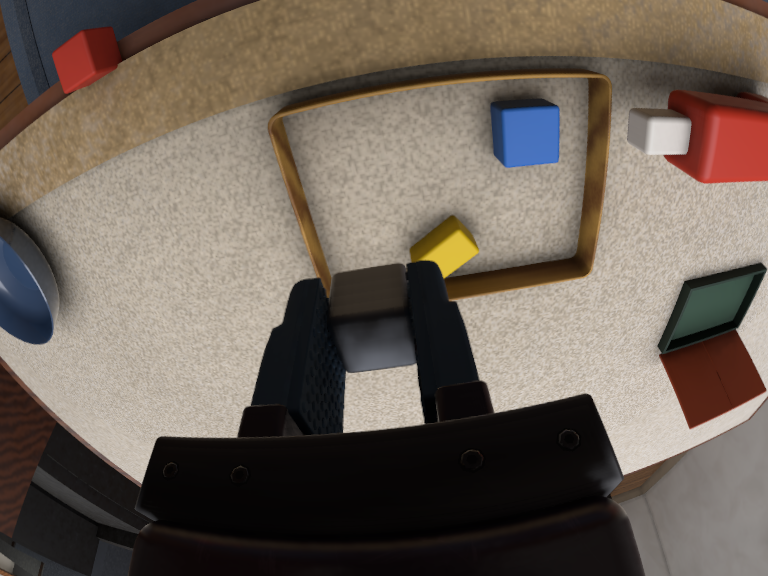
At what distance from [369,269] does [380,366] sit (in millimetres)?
35

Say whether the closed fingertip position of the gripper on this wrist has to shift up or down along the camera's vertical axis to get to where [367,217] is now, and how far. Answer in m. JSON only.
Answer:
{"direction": "up", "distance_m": 0.065}

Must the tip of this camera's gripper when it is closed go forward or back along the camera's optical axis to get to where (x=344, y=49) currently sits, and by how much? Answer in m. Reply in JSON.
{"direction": "forward", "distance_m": 0.077}

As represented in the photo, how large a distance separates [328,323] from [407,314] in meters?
0.025

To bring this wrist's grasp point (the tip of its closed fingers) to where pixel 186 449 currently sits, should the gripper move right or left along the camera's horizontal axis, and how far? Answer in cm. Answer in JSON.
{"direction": "left", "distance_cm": 3.9}

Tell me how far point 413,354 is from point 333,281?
0.125 feet

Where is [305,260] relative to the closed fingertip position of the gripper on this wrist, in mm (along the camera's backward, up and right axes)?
(-186, 32, -65)

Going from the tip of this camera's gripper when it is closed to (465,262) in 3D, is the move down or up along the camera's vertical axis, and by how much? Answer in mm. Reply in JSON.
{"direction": "up", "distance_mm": 29}

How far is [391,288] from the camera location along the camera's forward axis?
0.397 feet

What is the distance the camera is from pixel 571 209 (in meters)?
0.291

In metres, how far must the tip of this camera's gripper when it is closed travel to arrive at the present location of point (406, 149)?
0.170

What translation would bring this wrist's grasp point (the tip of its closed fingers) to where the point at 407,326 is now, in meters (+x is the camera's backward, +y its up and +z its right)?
(0.015, -0.004, 0.011)

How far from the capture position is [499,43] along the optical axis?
0.672 feet

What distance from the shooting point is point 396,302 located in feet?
0.378

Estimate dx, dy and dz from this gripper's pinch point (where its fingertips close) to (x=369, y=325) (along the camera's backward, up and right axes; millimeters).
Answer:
(16, -3, -1)

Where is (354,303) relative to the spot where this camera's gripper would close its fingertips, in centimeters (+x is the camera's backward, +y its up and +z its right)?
(1.3, 0.3, -0.6)

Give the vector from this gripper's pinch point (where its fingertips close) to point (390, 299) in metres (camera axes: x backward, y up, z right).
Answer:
(0.014, 0.005, 0.006)

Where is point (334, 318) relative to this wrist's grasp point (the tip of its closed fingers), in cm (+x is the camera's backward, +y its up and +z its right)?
(1.6, -0.1, -1.2)

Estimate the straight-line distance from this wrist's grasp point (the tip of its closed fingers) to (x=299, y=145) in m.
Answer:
0.177

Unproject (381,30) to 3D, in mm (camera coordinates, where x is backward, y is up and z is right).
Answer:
(-200, 168, -2)
